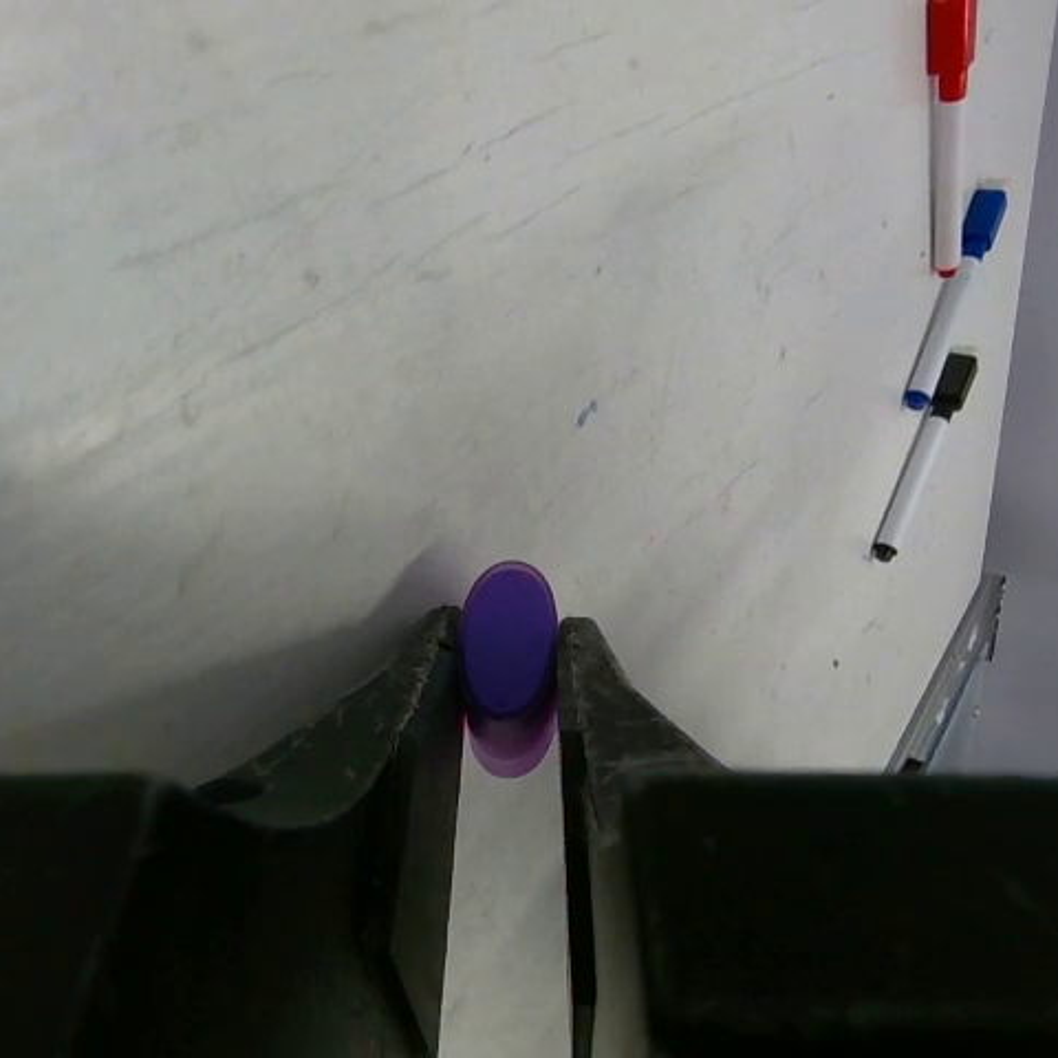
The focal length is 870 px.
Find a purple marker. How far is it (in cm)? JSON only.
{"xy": [510, 611], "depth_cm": 13.4}
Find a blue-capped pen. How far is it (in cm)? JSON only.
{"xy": [990, 199], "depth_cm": 36.5}
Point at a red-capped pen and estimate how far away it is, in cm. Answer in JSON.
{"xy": [946, 148], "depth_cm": 30.9}
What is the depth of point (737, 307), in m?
0.215
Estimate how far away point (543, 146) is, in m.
0.145
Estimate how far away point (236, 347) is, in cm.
10.8
